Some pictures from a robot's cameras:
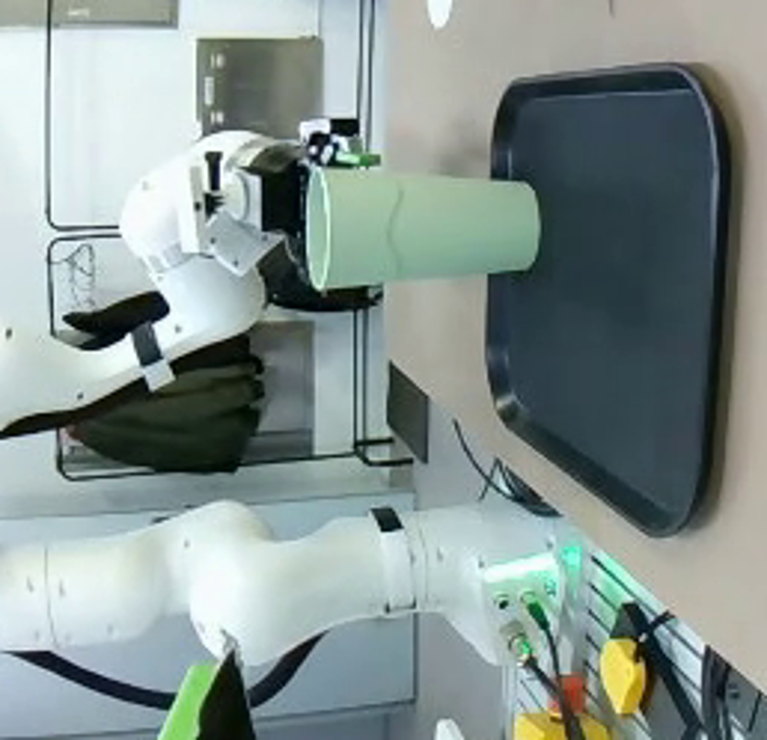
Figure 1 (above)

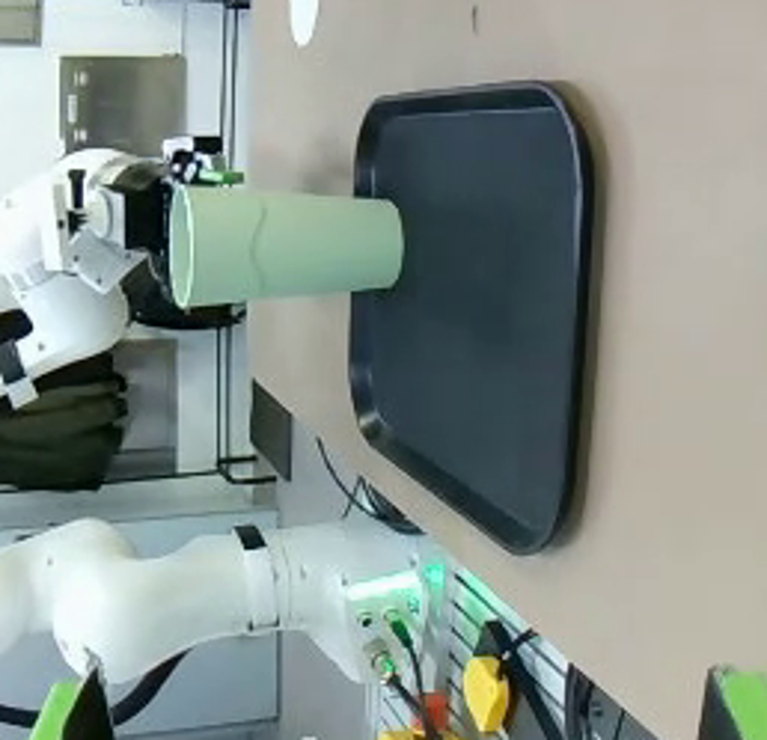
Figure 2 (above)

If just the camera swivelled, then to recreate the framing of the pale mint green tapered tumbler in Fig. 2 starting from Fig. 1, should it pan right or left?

Right

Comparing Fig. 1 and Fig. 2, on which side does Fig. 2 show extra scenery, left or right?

Right

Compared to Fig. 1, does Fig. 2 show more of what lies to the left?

No

